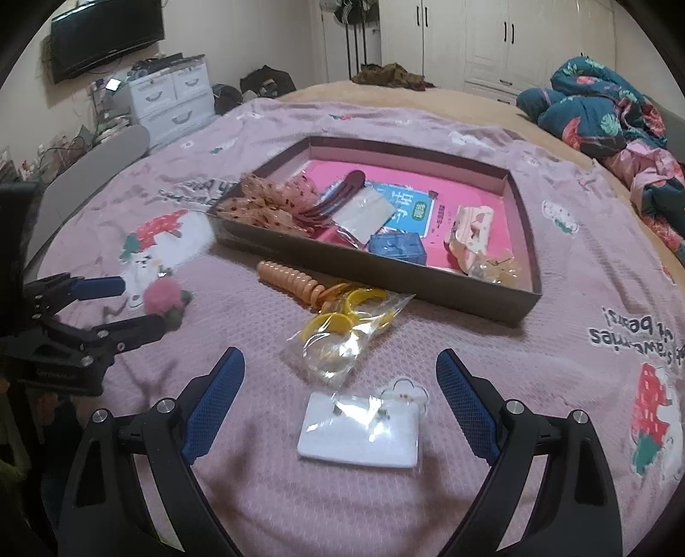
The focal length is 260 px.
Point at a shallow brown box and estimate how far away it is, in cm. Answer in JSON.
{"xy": [492, 300], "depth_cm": 16.5}
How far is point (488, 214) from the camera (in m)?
0.218
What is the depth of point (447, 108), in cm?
72.2
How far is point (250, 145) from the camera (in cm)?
42.9
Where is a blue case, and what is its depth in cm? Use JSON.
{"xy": [397, 248], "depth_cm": 19.8}
